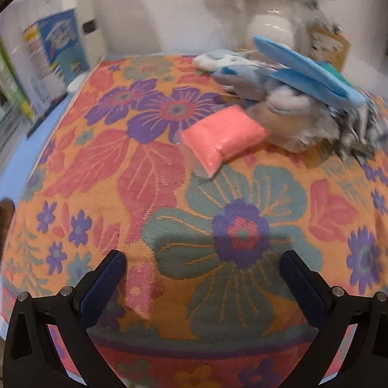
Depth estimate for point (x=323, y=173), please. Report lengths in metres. 0.138
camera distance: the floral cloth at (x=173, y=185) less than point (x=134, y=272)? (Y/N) N
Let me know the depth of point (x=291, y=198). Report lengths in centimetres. 12.7
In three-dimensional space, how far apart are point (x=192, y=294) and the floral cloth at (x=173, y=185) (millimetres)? 78
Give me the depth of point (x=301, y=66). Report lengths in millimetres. 86
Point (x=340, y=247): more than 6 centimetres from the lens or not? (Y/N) Y
